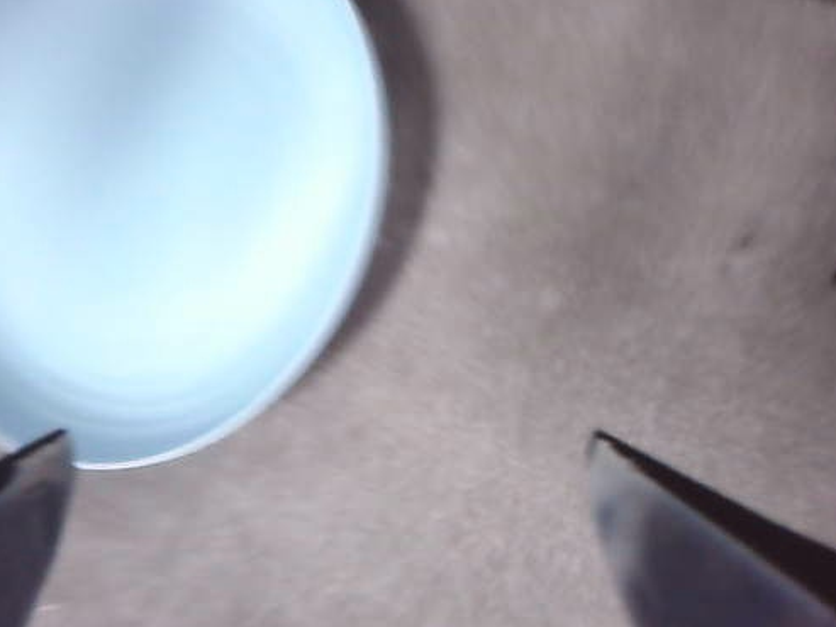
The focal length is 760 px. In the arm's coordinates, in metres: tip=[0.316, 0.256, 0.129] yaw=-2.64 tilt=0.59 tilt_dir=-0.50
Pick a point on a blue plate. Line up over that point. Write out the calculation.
Blue plate: pixel (128, 182)
Going straight down, the gripper lands at: (451, 425)
Offset right in the image ~ -0.120 m
Offset up in the image ~ 0.087 m
Image right, in the arm's axes = (cos(yaw), sin(yaw)) = (cos(-2.64), sin(-2.64)) = (-0.877, -0.481)
Image up, in the arm's axes = (-sin(yaw), cos(yaw)) = (0.481, -0.877)
Move = offset right * image right + offset up * image up = -0.120 * (-0.877, -0.481) + 0.087 * (0.481, -0.877) = (0.147, -0.019) m
Goal = tip + move = (0.316, 0.256) + (0.147, -0.019) = (0.463, 0.237) m
Length of the move = sqrt(0.147**2 + (-0.019)**2) = 0.148 m
Already lined up (within 0.02 m)? 0.148 >= 0.02, so no
